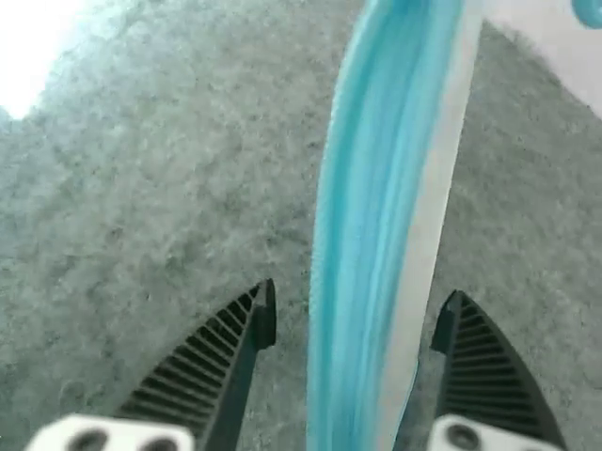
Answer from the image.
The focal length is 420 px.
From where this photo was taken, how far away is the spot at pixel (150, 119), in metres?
about 0.286 m
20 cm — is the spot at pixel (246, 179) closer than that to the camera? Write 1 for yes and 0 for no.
0
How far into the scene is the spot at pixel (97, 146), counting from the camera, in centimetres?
about 27.2 cm
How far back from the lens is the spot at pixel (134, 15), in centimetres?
about 31.7 cm
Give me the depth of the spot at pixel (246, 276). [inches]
about 10.1 in
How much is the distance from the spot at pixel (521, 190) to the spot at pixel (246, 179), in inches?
about 8.0 in
